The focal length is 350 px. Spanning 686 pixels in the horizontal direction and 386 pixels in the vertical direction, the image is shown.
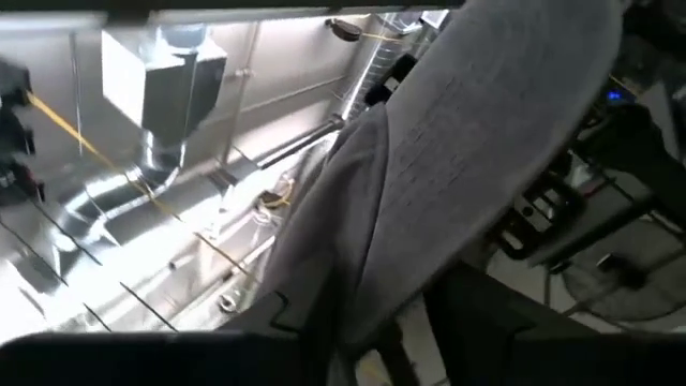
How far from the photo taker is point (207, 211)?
3543 millimetres

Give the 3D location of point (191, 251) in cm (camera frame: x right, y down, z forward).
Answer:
(-165.4, 58.6, 370.2)

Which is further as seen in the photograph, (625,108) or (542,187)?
(625,108)

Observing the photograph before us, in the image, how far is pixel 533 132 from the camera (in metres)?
0.093

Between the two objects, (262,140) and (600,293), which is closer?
(600,293)

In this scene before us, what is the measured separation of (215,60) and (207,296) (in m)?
2.900

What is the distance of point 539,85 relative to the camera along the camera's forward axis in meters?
0.095

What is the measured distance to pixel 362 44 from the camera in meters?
4.308

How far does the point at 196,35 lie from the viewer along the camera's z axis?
2073mm

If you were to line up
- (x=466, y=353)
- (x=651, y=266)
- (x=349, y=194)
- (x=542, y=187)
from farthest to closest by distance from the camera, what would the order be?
(x=651, y=266) → (x=542, y=187) → (x=349, y=194) → (x=466, y=353)

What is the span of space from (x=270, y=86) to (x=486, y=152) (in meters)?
3.716

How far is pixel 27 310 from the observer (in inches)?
103.02

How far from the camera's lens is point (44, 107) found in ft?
6.575

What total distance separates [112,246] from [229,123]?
4.918ft

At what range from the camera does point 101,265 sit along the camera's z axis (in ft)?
9.711

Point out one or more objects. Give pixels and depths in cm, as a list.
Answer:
- grey cloth [471,139]: 9.9 cm

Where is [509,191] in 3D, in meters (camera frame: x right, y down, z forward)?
(0.043, -0.001, 0.091)

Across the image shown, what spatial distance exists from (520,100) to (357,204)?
2.13 inches
